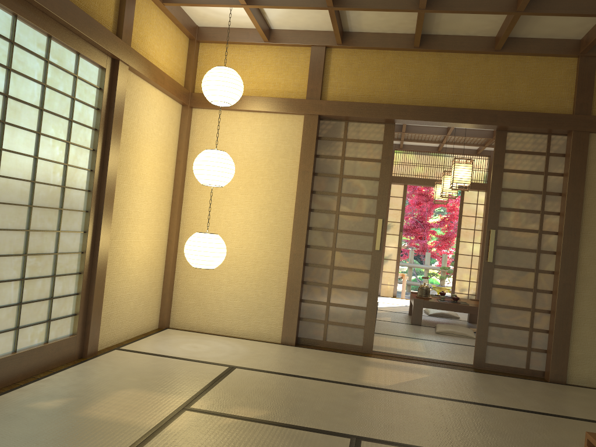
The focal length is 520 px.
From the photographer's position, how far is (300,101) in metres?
4.98

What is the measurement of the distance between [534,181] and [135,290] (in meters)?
3.76

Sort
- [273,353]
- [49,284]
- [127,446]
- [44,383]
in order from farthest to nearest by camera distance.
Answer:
1. [273,353]
2. [49,284]
3. [44,383]
4. [127,446]

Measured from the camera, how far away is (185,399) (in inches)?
123

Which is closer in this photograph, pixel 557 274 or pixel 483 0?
pixel 483 0

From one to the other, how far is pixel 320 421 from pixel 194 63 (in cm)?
369

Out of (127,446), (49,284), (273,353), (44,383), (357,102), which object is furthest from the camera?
(357,102)

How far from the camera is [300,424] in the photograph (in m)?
2.91

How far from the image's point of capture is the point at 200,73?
523 centimetres

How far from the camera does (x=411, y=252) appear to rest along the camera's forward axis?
1267 cm

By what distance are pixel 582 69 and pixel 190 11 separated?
3595 mm

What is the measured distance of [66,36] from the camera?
10.8 feet

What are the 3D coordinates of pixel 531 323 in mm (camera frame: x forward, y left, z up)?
(4734, -2143, -916)

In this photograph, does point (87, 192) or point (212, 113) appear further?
point (212, 113)

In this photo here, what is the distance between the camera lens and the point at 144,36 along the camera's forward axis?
14.0 feet

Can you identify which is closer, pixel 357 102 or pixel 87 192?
pixel 87 192

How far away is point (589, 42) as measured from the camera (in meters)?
4.35

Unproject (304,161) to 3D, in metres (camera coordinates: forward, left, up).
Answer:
(4.97, -0.06, 0.60)

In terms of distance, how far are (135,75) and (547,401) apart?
4.10 metres

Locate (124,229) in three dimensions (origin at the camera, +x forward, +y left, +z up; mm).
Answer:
(4265, 1435, -46)

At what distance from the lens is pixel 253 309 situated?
506cm

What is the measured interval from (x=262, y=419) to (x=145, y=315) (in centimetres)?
226

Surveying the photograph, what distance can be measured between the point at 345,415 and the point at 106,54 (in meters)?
2.99
